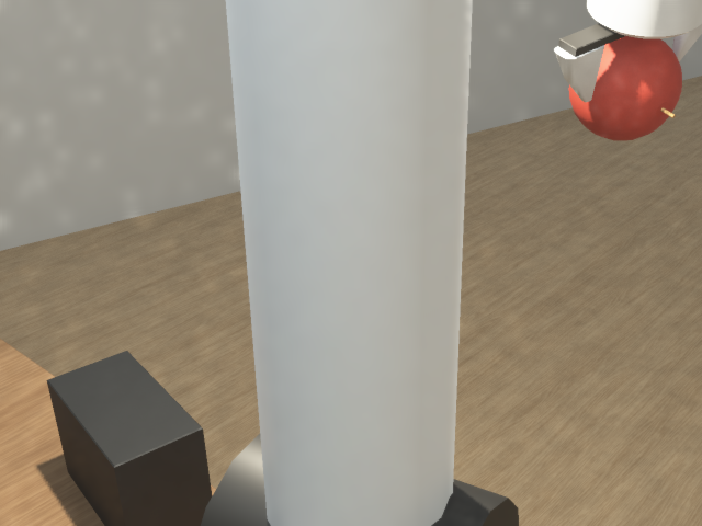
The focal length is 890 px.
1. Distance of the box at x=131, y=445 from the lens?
The range from the camera to the box at x=131, y=445 is 565 millimeters.
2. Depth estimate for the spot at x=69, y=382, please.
From the lens, the spot at x=69, y=382 is about 629 millimeters away.
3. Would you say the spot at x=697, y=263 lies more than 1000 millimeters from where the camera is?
Yes
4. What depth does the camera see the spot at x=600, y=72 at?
The z-distance from the camera to the spot at x=600, y=72 is 569 millimeters.
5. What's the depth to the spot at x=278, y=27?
The z-distance from the camera to the spot at x=278, y=27 is 226 millimeters.
